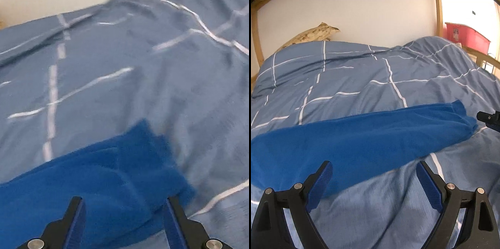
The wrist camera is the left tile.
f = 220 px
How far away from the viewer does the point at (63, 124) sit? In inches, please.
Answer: 13.6 in
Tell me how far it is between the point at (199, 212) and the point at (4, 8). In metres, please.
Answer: 1.170 m
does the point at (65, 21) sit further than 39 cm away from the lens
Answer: yep
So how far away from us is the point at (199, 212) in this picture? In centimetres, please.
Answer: 16.1 cm
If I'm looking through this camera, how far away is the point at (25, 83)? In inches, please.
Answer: 18.0 in
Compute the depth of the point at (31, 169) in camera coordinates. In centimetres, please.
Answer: 29.2 cm
